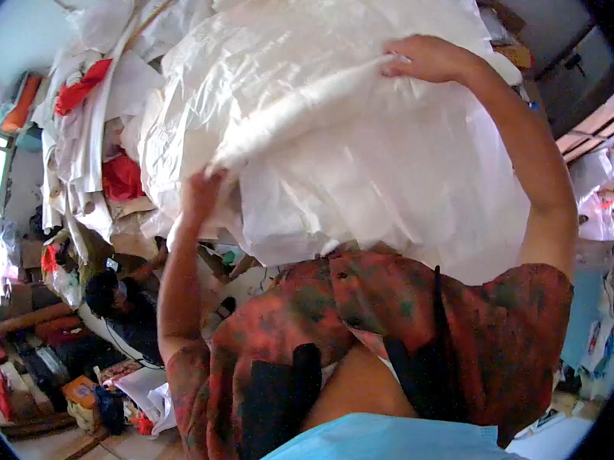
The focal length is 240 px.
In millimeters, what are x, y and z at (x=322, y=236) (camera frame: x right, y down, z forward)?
(27, 11, 407)

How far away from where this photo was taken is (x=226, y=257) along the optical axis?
1.154 m

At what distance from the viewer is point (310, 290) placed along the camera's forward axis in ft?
0.972

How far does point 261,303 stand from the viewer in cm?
30.6

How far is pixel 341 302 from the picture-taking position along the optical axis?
260 mm

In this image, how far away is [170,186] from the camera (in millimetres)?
469

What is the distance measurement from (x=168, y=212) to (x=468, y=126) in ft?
2.338

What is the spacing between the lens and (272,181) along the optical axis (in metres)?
0.404

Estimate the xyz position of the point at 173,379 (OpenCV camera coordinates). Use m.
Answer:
(-0.193, 0.226, 0.257)

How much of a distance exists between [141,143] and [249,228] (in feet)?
1.214

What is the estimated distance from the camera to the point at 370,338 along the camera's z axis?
0.656 ft

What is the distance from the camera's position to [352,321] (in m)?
0.231

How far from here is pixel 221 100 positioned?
33.5 centimetres

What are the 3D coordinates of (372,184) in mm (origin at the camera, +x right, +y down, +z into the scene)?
(109, -74, 378)

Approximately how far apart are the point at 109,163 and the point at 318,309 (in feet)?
2.598
